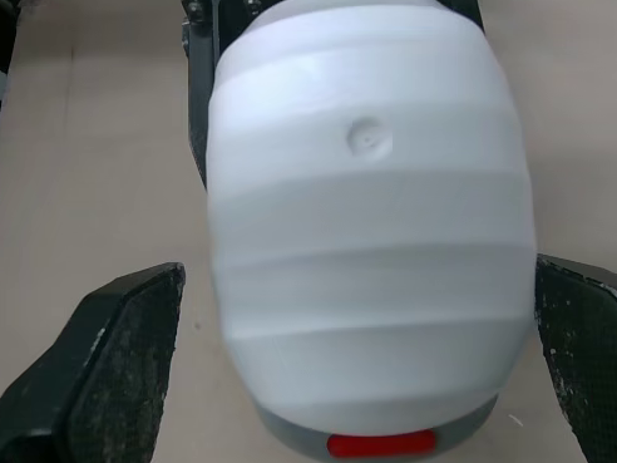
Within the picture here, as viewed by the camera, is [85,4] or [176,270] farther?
[85,4]

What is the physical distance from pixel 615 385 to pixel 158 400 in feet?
0.232

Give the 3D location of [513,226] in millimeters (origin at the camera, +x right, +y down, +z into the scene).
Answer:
(32, -1, 77)

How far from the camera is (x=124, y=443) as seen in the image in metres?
0.069

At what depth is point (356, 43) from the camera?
75mm

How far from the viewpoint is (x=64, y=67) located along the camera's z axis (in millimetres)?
213

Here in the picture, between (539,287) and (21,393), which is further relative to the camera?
(539,287)

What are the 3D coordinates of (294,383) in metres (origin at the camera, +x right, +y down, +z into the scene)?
(-0.002, 0.023, 0.075)

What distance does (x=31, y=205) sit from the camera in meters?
0.190

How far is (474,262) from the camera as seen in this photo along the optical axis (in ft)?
0.241

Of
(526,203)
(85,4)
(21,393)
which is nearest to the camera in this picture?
(21,393)

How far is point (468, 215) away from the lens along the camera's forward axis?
73mm

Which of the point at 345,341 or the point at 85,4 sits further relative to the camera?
the point at 85,4

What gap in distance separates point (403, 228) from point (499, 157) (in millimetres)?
20

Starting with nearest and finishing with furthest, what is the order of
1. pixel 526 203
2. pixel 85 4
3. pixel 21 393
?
pixel 21 393
pixel 526 203
pixel 85 4

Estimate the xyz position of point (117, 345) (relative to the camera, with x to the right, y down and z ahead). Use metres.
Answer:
(-0.026, 0.016, 0.068)

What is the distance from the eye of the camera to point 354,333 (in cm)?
7.2

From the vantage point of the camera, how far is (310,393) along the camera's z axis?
2.92 inches

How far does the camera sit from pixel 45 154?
19.8 centimetres

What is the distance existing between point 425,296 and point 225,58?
0.056 meters

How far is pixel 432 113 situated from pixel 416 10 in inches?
0.79

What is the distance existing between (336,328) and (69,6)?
8.86 inches
